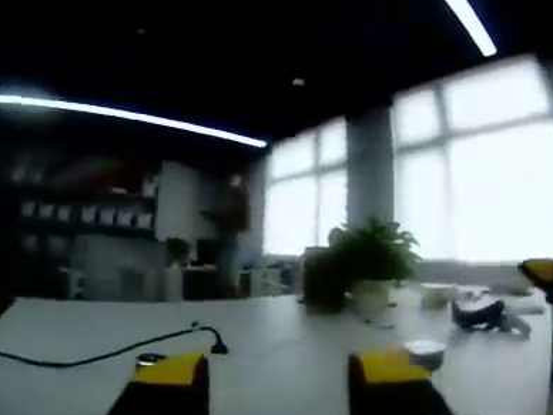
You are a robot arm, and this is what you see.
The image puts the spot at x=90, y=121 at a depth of 4.33m.
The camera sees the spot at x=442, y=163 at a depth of 2.54m.
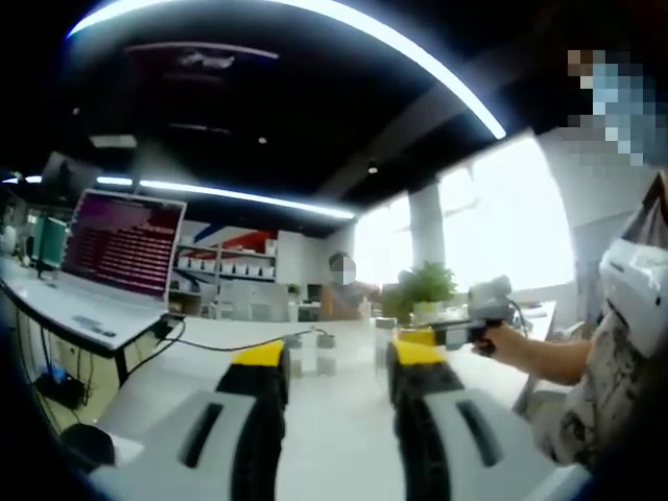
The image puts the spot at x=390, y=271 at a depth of 3.86m.
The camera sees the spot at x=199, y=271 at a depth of 4.36m.
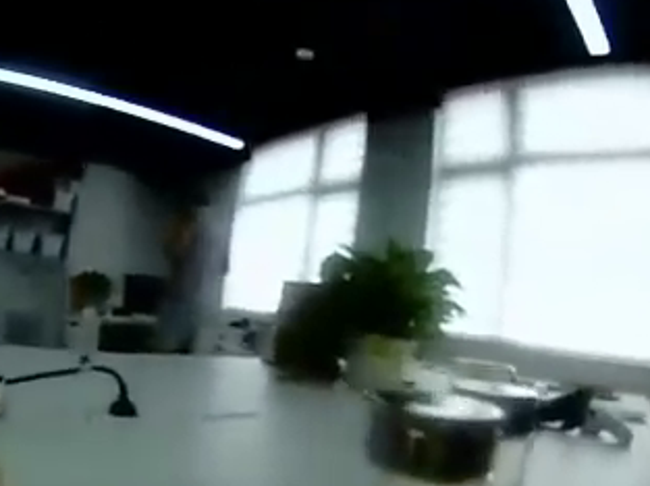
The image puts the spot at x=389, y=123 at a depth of 3.61m.
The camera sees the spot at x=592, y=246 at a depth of 2.20m.
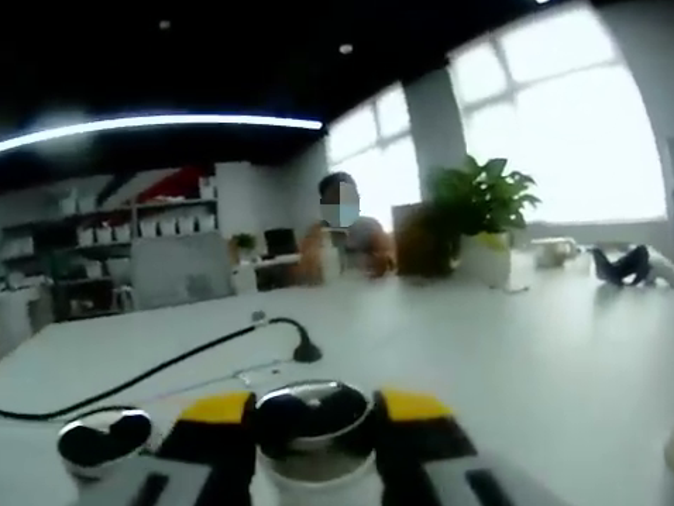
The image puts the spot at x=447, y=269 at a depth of 0.97m.
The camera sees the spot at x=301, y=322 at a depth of 0.56m.
